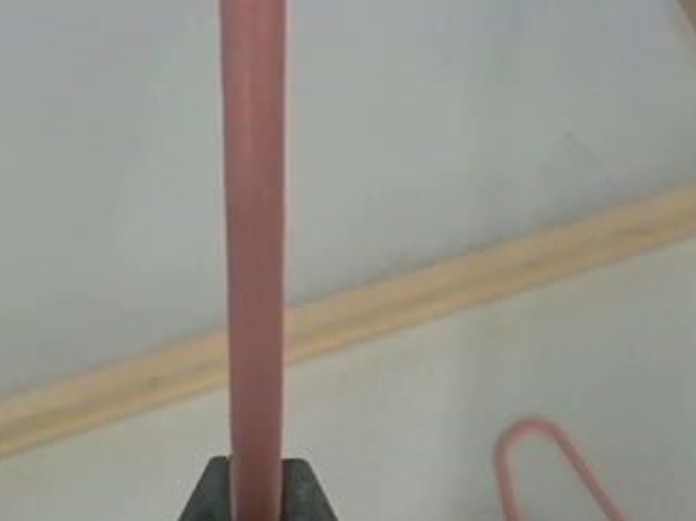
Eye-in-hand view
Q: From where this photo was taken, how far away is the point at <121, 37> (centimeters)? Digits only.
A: 55.1
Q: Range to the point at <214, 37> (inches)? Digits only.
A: 21.7
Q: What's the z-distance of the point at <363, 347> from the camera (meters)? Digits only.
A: 0.472
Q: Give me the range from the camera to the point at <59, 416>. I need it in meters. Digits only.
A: 0.423
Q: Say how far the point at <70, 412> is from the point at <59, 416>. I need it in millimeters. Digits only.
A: 6
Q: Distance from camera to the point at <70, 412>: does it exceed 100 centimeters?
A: no
